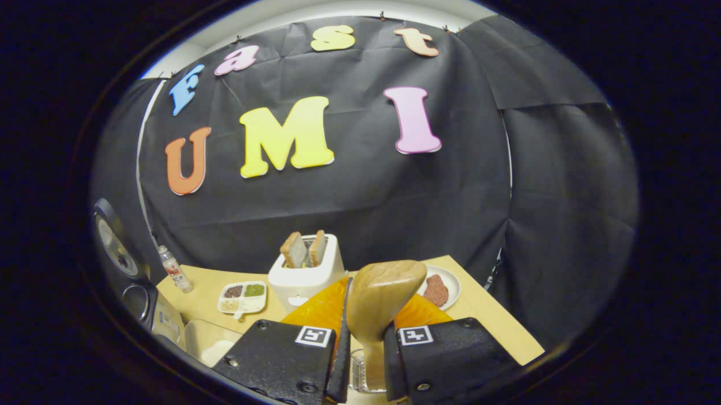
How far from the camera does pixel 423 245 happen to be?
66.0cm

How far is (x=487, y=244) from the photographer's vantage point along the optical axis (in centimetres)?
66.9

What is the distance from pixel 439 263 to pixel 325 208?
0.420m

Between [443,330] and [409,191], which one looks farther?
[409,191]

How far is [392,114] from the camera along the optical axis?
1.932 feet

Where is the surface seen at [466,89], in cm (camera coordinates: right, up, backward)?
(45.8, 56.7, -55.7)

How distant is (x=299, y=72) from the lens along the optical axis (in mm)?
543

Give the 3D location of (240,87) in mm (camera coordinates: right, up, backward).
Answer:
(-520, 565, -512)

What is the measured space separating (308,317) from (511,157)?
0.891 metres

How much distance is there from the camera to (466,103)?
57.1cm

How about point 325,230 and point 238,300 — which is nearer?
point 238,300

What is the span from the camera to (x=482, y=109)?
56.8cm

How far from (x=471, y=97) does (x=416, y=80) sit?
256mm

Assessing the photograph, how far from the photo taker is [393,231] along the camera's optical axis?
645 mm

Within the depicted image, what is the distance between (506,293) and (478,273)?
0.227 m

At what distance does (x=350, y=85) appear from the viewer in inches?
22.62

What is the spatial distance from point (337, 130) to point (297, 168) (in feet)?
0.664

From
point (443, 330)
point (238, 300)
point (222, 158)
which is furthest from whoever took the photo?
point (222, 158)

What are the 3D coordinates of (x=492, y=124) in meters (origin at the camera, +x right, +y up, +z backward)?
(0.564, 0.386, -0.576)

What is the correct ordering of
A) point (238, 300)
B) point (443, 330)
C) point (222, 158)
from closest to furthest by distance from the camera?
point (443, 330) → point (238, 300) → point (222, 158)

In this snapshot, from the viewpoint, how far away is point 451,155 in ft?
2.002

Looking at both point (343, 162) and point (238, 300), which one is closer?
point (238, 300)

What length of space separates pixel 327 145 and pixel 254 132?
0.298 meters
